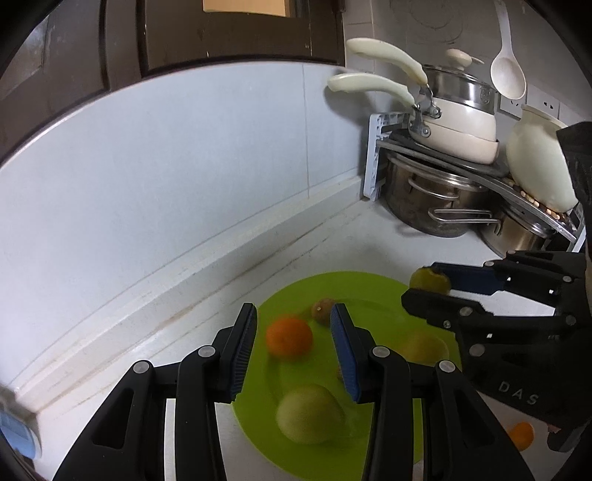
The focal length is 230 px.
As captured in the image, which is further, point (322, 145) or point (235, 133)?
point (322, 145)

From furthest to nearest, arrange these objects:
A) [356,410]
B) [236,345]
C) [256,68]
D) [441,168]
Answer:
[441,168] > [256,68] > [356,410] > [236,345]

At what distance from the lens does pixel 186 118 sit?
167 mm

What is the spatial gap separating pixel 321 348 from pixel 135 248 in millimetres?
210

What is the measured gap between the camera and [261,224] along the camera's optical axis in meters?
0.29

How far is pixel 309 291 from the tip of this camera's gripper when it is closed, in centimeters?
11.8

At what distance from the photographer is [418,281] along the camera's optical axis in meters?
0.13

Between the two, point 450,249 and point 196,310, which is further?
point 450,249

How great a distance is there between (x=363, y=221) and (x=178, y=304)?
309 mm

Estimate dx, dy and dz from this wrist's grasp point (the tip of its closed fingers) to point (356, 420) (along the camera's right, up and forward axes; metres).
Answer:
(0.054, -0.110, 0.019)

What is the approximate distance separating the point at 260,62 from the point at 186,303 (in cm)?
29.1

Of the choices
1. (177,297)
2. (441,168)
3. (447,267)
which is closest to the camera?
(447,267)

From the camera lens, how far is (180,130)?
16.9 cm

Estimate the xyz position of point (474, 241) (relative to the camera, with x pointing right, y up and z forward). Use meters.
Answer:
(0.329, 0.017, 0.317)

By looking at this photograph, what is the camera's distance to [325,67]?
0.23 meters

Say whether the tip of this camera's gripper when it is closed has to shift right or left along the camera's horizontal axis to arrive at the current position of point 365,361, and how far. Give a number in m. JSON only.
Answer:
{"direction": "right", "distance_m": 0.027}

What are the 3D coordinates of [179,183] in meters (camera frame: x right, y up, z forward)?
(-0.112, 0.066, 0.196)

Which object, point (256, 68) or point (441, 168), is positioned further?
point (441, 168)

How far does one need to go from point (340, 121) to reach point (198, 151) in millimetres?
227

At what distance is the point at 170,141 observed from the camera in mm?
169

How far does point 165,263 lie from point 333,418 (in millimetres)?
221

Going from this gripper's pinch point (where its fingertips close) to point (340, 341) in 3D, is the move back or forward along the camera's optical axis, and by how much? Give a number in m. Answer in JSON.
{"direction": "back", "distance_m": 0.034}

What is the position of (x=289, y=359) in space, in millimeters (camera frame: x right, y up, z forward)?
(-4, -98, 191)

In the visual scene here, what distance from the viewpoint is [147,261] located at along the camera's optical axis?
205mm

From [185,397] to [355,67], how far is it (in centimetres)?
50.0

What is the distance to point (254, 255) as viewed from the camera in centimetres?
29.7

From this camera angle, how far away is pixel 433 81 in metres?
0.22
